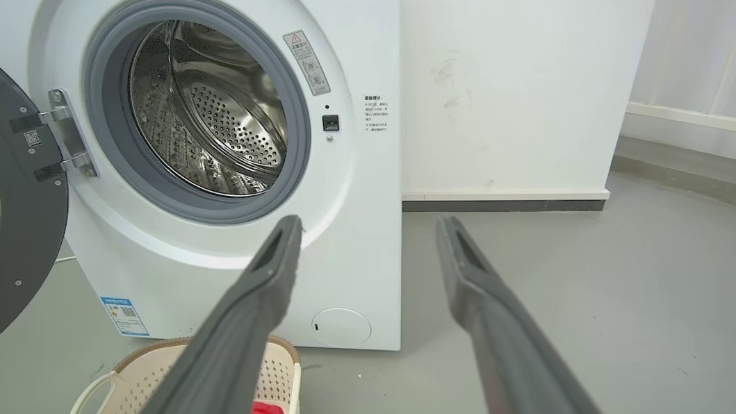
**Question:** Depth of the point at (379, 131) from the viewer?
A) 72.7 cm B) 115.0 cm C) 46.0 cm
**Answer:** C

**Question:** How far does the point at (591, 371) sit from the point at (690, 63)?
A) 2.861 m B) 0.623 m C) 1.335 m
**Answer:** C

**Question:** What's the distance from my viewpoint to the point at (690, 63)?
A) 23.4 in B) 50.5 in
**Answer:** B

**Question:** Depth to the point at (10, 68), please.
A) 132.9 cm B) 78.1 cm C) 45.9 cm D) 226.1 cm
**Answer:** C

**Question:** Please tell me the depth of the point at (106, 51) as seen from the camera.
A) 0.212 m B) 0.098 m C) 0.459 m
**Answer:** C

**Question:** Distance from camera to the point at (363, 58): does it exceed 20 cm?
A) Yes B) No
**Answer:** A

